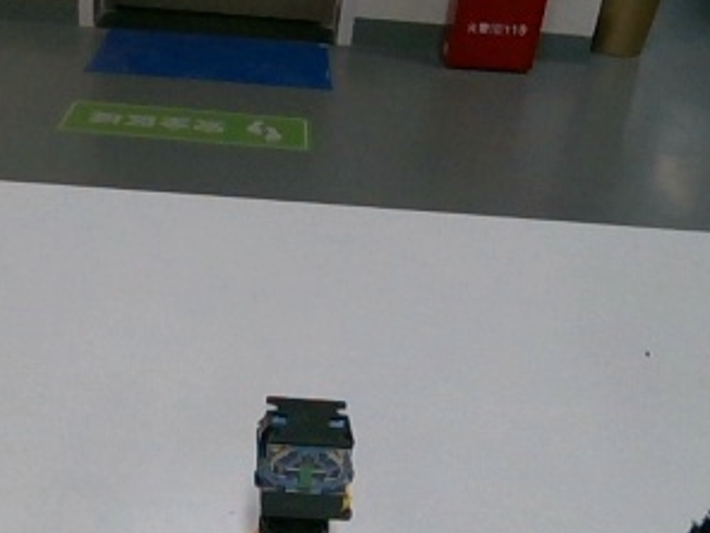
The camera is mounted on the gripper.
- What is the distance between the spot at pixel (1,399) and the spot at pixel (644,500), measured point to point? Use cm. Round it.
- 32 cm
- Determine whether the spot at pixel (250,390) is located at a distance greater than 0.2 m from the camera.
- Yes
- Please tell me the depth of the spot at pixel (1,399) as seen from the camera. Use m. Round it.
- 0.48 m
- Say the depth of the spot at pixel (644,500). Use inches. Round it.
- 18 in
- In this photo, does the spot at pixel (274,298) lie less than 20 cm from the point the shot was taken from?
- No
